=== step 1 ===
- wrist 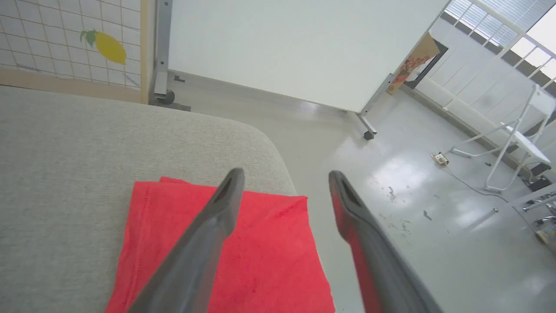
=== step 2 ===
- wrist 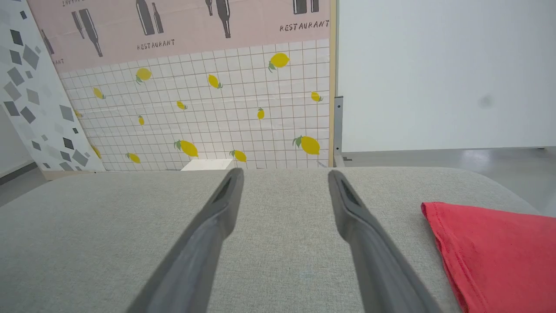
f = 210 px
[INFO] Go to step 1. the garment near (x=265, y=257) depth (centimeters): 22.3
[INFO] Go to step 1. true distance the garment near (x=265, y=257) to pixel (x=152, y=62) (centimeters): 87.1
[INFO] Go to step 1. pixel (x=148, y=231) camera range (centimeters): 19.4
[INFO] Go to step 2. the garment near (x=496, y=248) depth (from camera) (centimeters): 22.8
